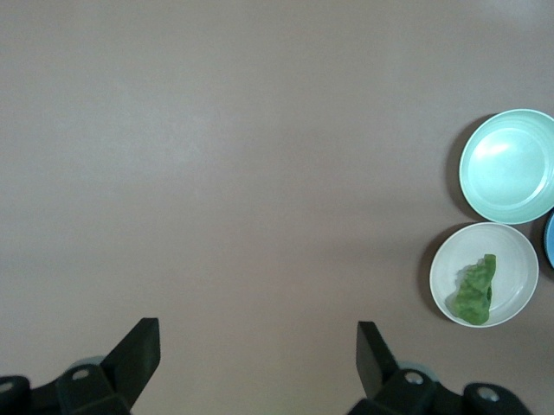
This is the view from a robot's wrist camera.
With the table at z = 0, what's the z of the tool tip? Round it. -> 45 centimetres
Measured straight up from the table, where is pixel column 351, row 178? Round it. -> 0 centimetres
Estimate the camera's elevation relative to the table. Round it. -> 60 centimetres
